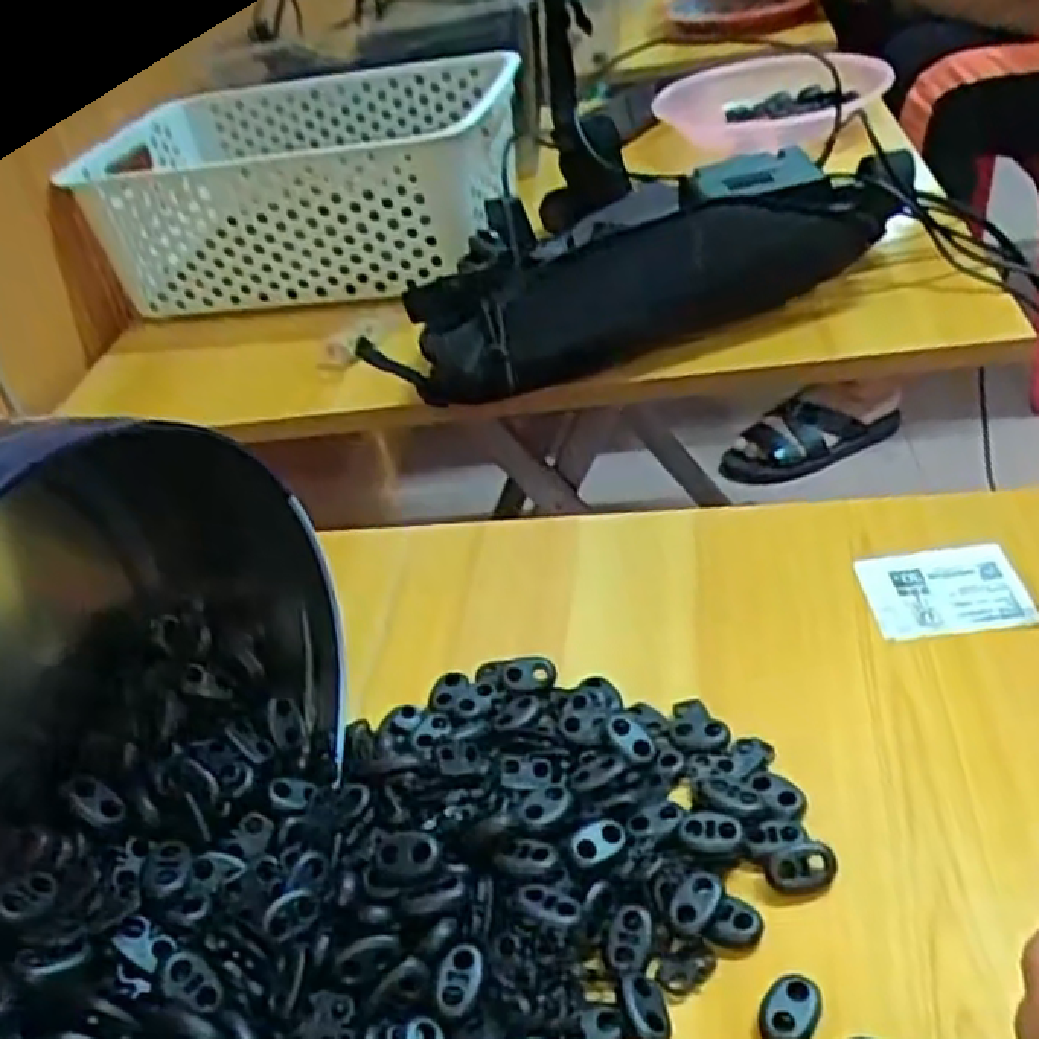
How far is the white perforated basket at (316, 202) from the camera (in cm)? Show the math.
Edge pixels: (52, 185), (513, 120)
Real size ≈ 36.7 cm
Size in the image = sqrt((513 - 52)^2 + (185 - 120)^2) = 466 px
Focal length ≈ 1060 px
Depth = focal length * real size / size in the image = 1060 * 36.7 / 466 = 83.5 cm
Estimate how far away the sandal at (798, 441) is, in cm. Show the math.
Edge pixels: (719, 473), (896, 391)
Real size ≈ 25.5 cm
Size in the image = sqrt((896 - 719)^2 + (473 - 391)^2) = 195 px
Depth = focal length * real size / size in the image = 1060 * 25.5 / 195 = 138.6 cm
